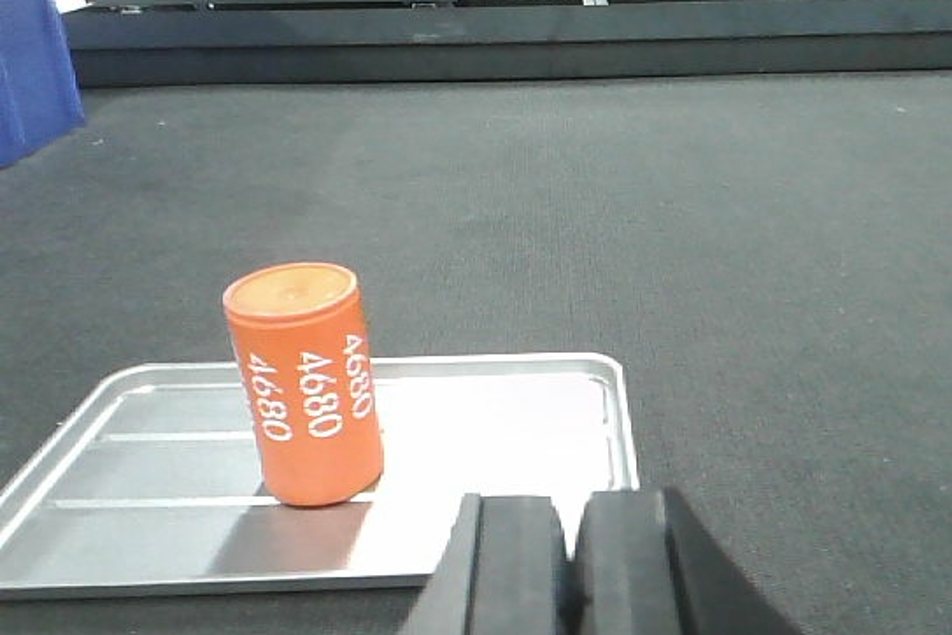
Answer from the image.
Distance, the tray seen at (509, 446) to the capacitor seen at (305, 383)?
Estimated: 9 cm.
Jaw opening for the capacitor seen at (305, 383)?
4 cm or so.
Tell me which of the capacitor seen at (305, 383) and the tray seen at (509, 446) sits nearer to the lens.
Closer: the capacitor
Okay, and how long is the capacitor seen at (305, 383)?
9 cm, roughly.
